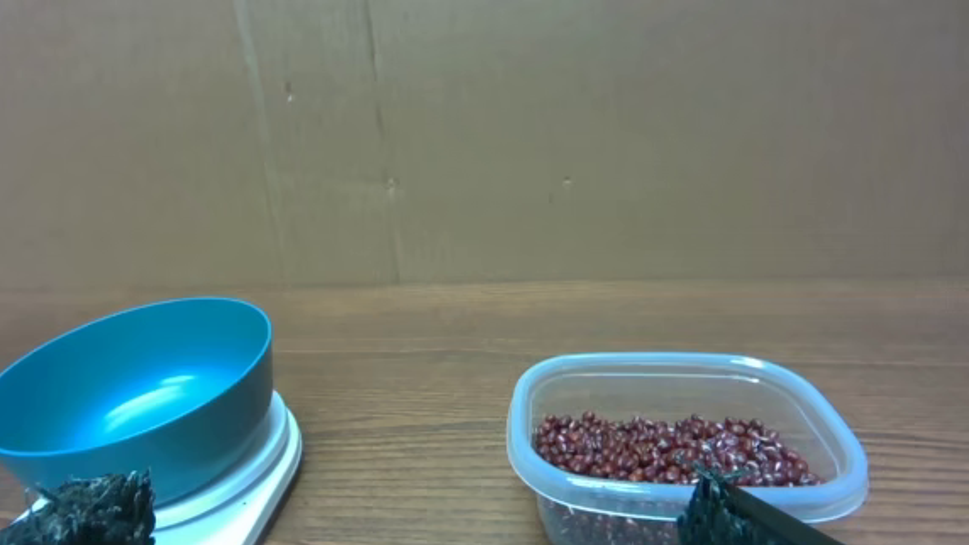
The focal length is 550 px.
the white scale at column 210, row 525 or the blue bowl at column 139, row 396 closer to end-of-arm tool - The white scale
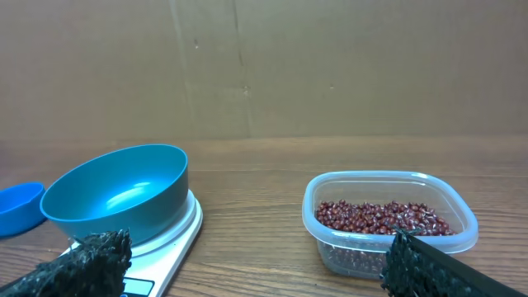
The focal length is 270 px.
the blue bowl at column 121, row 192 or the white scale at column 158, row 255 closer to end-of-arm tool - The white scale
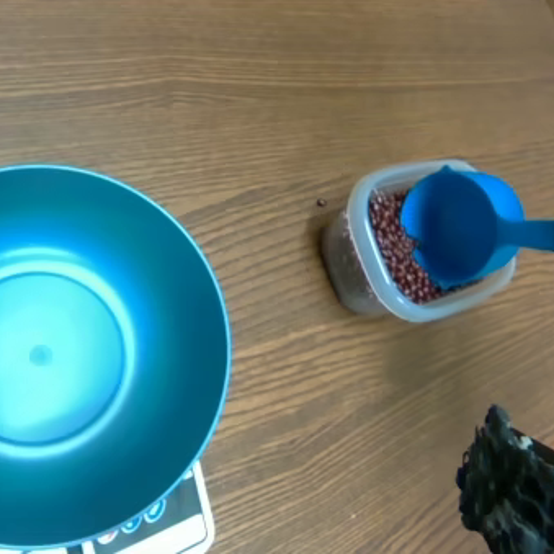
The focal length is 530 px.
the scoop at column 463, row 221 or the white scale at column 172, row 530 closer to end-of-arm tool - The white scale
